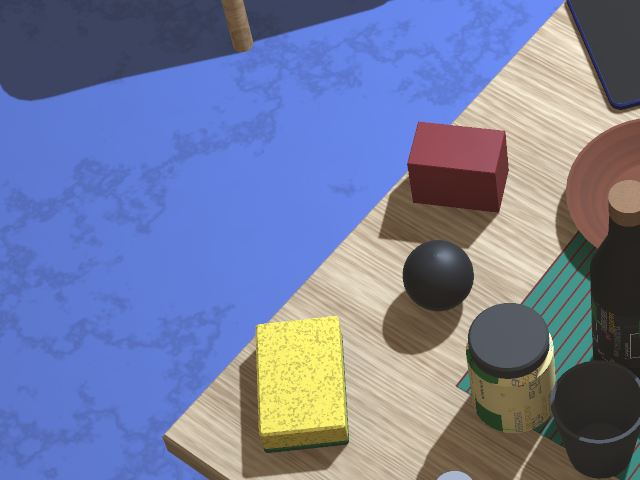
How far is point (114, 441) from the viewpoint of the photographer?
2363 mm

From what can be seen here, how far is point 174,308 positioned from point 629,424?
3.222 ft

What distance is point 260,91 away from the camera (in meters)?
2.65

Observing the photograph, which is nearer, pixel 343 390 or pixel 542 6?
pixel 343 390

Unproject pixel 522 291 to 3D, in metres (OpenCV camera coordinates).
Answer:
(0.172, 0.044, 1.693)

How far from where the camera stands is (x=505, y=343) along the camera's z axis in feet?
5.08

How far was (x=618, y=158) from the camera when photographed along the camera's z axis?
1747 millimetres

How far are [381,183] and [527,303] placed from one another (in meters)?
0.86

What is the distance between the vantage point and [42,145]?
8.663ft

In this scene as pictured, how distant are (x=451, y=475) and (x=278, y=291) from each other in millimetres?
1042

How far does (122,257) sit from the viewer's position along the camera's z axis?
2.52 m

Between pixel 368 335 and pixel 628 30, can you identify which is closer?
pixel 368 335

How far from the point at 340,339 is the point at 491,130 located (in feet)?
0.75

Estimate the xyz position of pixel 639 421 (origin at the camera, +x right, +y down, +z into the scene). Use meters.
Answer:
(0.244, 0.138, 1.518)

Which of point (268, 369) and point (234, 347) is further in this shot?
point (234, 347)

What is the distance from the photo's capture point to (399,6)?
2.70 m

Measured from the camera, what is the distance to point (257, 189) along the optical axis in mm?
2552
